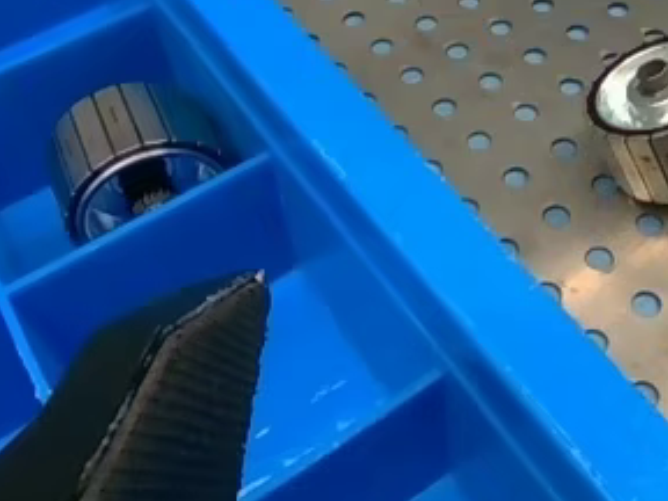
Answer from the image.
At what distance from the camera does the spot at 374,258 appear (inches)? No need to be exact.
Maybe 6 inches.
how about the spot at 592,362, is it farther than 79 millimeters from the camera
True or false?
True.
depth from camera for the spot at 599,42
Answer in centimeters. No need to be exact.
Estimated at 25 centimeters.
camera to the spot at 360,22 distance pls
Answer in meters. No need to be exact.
I'd estimate 0.27 meters.
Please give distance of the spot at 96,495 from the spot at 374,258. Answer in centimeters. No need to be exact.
It comes to 9 centimeters.
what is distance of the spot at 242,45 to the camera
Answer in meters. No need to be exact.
Close to 0.17 meters.
